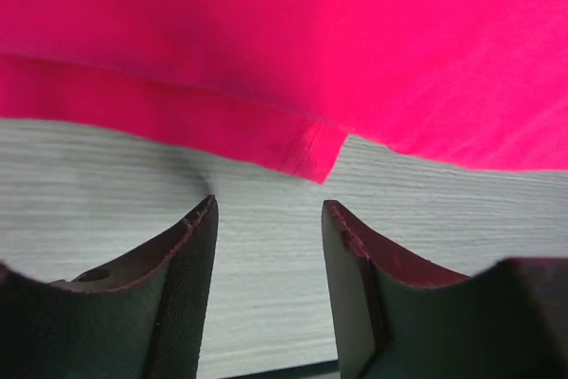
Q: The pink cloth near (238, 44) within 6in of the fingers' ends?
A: Yes
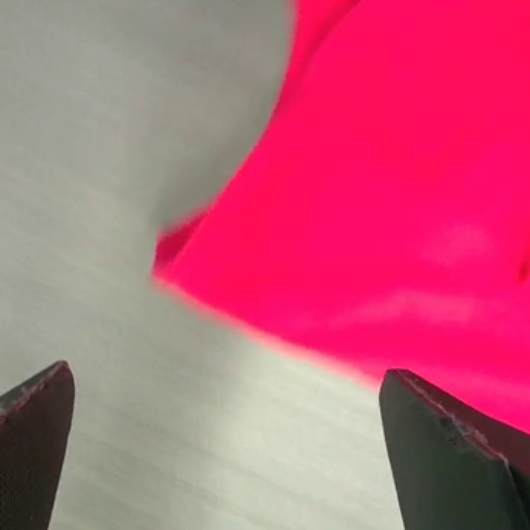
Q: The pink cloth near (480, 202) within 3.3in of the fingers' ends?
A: No
